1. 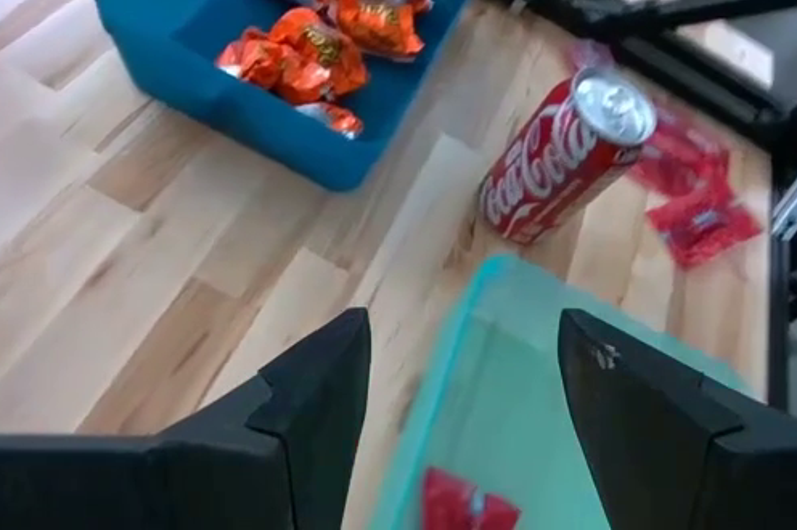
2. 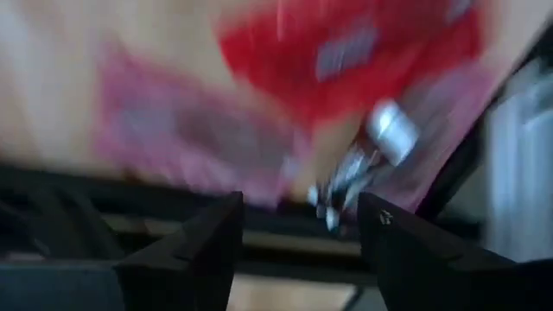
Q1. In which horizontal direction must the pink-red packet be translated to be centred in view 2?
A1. right

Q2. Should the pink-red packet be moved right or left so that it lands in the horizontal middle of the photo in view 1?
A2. left

